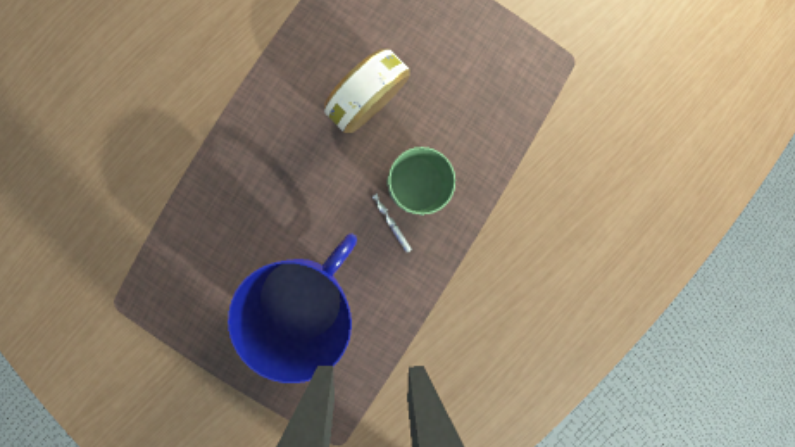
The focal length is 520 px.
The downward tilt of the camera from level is 83 degrees.
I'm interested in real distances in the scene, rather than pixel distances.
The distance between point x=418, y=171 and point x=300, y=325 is 19.3 cm.
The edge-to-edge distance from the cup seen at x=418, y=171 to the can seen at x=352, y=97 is 4.7 cm.
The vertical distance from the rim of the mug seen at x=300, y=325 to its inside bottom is 12.0 cm.
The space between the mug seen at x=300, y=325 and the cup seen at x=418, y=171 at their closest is 5.1 cm.
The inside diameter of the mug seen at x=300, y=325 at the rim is 9.3 cm.
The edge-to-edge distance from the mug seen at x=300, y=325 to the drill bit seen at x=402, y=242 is 5.3 cm.
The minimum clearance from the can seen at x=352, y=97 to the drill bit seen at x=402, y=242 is 6.6 cm.
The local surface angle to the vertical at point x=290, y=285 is 90 degrees.
